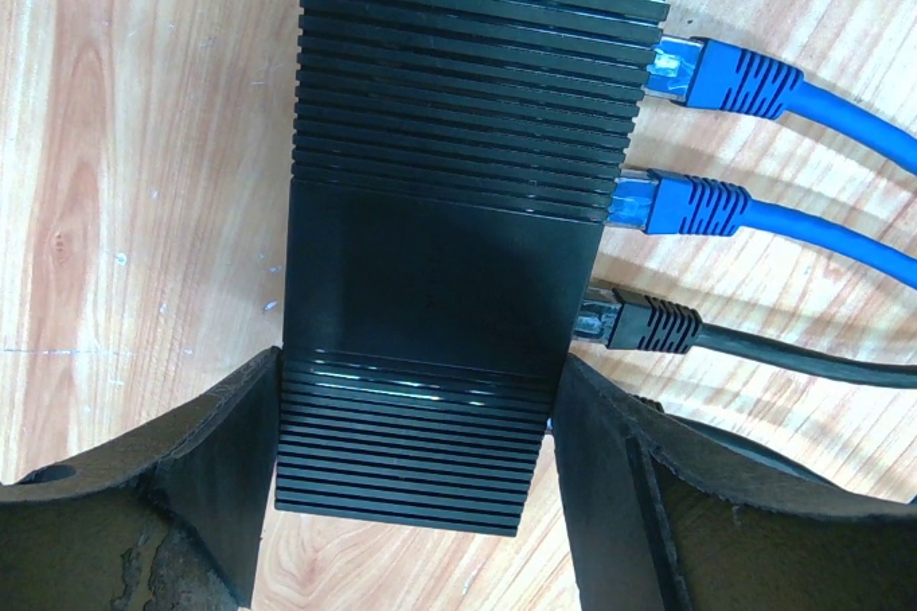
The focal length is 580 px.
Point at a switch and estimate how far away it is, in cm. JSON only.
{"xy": [437, 263], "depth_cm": 12.1}
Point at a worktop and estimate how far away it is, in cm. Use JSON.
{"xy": [47, 207], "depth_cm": 14.6}
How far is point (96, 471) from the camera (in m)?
0.07
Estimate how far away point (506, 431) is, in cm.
13.8
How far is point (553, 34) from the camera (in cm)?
10.2
